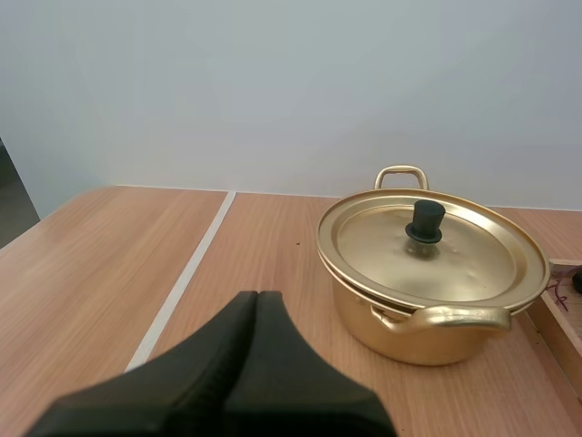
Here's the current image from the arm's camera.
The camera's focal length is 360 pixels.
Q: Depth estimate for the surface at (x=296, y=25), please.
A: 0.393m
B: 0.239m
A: A
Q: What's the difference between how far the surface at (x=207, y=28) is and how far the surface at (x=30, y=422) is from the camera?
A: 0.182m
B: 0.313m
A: A
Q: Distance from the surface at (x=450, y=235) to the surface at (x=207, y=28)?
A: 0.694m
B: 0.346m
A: B
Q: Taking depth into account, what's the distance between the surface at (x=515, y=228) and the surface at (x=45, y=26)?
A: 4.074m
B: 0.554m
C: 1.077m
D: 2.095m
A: B
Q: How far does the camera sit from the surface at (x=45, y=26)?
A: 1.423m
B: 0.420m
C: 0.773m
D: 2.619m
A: B
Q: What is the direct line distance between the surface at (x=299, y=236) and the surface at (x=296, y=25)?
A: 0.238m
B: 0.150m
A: A
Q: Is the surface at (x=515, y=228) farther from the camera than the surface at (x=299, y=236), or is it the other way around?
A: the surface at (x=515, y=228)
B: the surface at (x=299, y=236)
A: B
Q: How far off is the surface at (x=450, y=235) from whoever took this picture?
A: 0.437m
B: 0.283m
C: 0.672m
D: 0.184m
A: B
